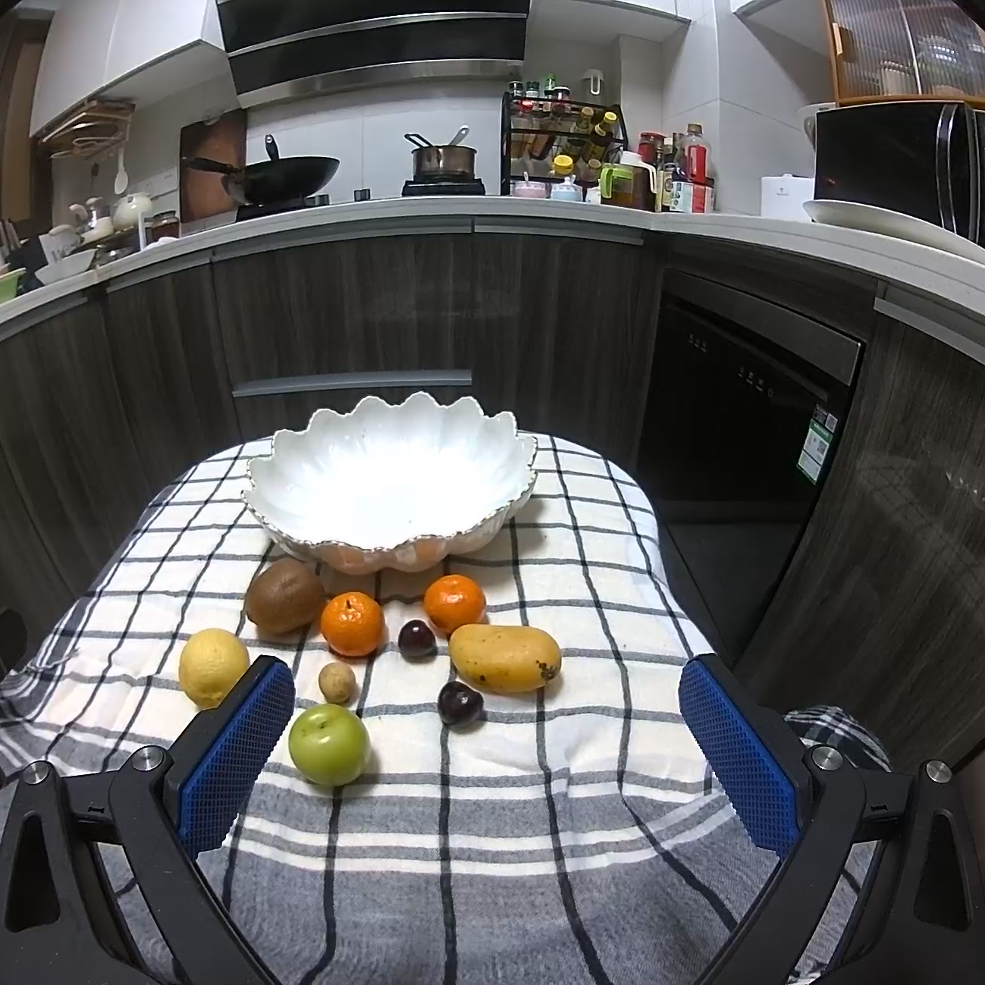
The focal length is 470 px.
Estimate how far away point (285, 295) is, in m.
0.870
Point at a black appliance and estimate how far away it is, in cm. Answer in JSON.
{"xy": [750, 387], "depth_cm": 57.3}
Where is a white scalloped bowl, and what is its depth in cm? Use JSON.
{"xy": [404, 487], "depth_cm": 50.3}
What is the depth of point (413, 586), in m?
0.390
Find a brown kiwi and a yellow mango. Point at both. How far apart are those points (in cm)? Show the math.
Brown kiwi: at (287, 596), depth ≈ 31.7 cm
Yellow mango: at (497, 657), depth ≈ 29.0 cm
Difference across the image ≈ 15.6 cm
Depth difference = 31.7 - 29.0 = 2.7 cm
Straight-line distance = √(difference across the image² + depth difference²) = √(15.6² + 2.7²) = 15.8 cm
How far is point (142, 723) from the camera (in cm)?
24.9
